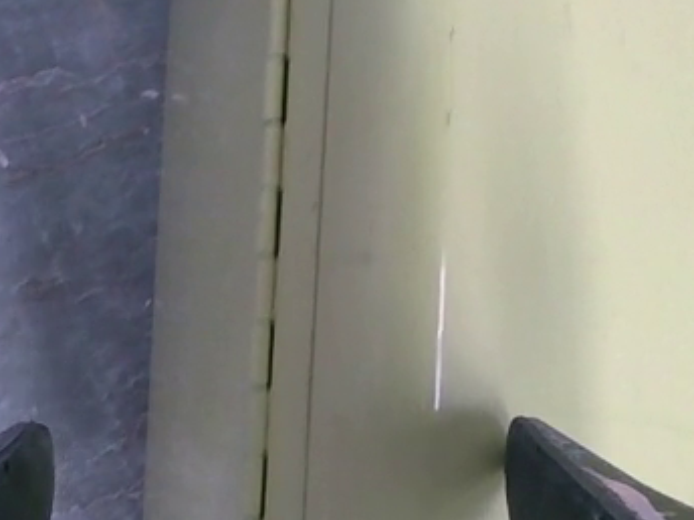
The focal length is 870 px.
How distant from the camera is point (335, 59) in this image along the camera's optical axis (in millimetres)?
154

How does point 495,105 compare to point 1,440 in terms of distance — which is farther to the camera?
point 495,105

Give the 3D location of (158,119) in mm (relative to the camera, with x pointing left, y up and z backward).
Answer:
(72, 53, -332)

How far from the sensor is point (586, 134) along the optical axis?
0.535 feet

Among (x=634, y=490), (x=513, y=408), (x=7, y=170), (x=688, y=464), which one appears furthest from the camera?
(x=7, y=170)

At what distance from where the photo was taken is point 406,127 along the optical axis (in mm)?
147

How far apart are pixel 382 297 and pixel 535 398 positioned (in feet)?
0.11

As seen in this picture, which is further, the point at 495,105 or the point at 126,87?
the point at 126,87

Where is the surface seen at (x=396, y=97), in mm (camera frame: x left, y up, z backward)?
(-8, 27, -148)

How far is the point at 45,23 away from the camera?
1.049ft

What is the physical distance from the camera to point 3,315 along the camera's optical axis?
0.31 metres

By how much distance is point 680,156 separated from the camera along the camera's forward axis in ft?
0.57

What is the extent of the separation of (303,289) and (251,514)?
0.144 ft

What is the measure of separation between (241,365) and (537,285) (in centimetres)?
5.9

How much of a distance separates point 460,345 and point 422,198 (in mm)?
25

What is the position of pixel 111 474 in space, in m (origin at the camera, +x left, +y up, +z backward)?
(0.089, -0.081, -0.317)

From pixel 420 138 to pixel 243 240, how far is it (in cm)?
4.7

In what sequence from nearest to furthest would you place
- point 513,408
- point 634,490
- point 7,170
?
point 634,490 < point 513,408 < point 7,170

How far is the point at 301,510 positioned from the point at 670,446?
0.07 meters

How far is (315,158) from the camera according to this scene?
6.14 inches

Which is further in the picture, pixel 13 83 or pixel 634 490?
pixel 13 83

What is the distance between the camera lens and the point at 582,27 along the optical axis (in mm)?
163

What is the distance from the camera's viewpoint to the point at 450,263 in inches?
5.80
